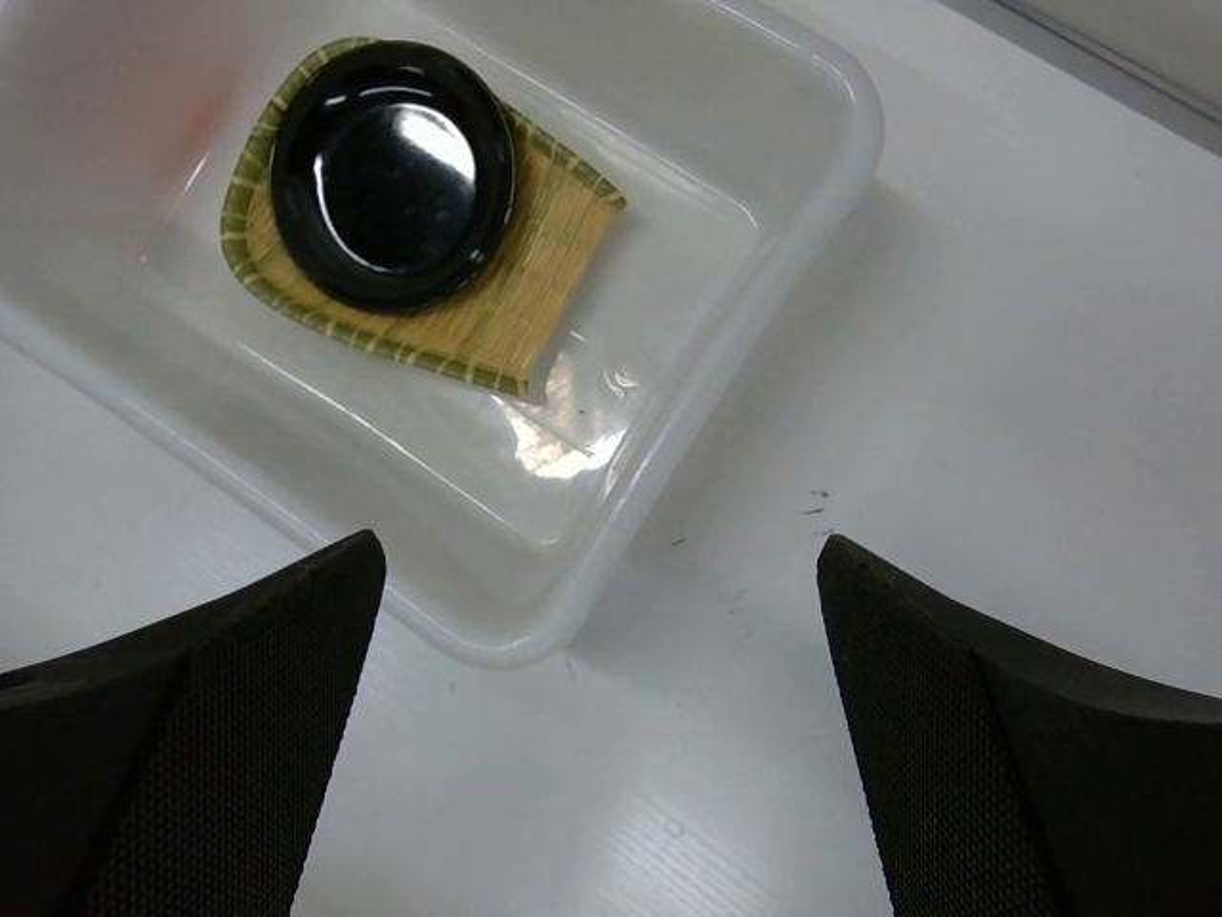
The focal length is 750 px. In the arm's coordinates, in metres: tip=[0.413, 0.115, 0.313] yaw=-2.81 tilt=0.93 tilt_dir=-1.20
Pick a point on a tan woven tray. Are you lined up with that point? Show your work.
Tan woven tray: pixel (485, 335)
Going straight down, the gripper lands at: (641, 520)
Offset right in the image ~ -0.092 m
Offset up in the image ~ 0.101 m
Image right, in the arm's axes = (cos(yaw), sin(yaw)) = (cos(-2.81), sin(-2.81)) = (-0.946, -0.326)
Image up, in the arm's axes = (-sin(yaw), cos(yaw)) = (0.326, -0.946)
Move = offset right * image right + offset up * image up = -0.092 * (-0.946, -0.326) + 0.101 * (0.326, -0.946) = (0.120, -0.066) m
Goal = tip + move = (0.413, 0.115) + (0.120, -0.066) = (0.533, 0.049) m
Length of the move = sqrt(0.120**2 + (-0.066)**2) = 0.137 m
Lined up (within 0.02 m)? 0.137 >= 0.02, so no
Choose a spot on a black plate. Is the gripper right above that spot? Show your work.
Black plate: pixel (392, 161)
Going straight down, the gripper lands at: (641, 520)
Offset right in the image ~ -0.145 m
Offset up in the image ~ 0.198 m
Image right, in the arm's axes = (cos(yaw), sin(yaw)) = (cos(-2.81), sin(-2.81)) = (-0.946, -0.326)
Image up, in the arm's axes = (-sin(yaw), cos(yaw)) = (0.326, -0.946)
Move = offset right * image right + offset up * image up = -0.145 * (-0.946, -0.326) + 0.198 * (0.326, -0.946) = (0.202, -0.140) m
Goal = tip + move = (0.413, 0.115) + (0.202, -0.140) = (0.615, -0.025) m
Length of the move = sqrt(0.202**2 + (-0.140)**2) = 0.246 m
Lined up (within 0.02 m)? 0.246 >= 0.02, so no
